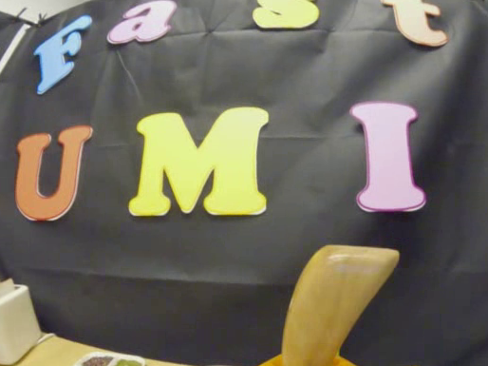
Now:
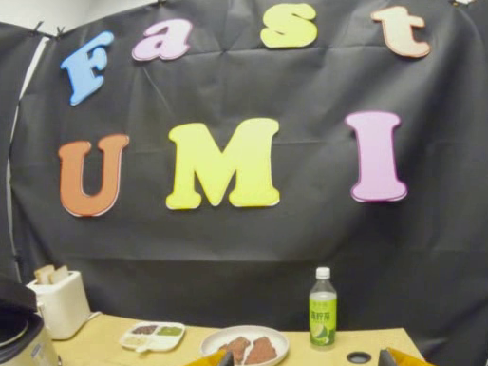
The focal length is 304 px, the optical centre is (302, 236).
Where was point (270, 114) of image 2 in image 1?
[258, 103]
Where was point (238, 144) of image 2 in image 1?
[218, 138]
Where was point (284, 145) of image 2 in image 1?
[274, 140]
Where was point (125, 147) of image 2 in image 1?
[88, 141]
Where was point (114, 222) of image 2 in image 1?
[72, 229]
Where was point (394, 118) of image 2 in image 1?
[410, 111]
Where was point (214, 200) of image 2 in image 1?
[185, 205]
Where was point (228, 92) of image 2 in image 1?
[210, 77]
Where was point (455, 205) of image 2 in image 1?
[477, 218]
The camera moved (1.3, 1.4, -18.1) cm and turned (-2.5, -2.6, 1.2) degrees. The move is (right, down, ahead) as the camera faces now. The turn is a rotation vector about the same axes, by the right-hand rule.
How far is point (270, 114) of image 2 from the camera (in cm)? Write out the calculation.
Same point in image 1: (258, 103)
Lens distortion: too large to triangulate
Depth ≈ 87.2 cm
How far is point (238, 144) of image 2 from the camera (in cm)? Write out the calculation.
Same point in image 1: (218, 138)
Lens distortion: too large to triangulate
Depth ≈ 88.6 cm
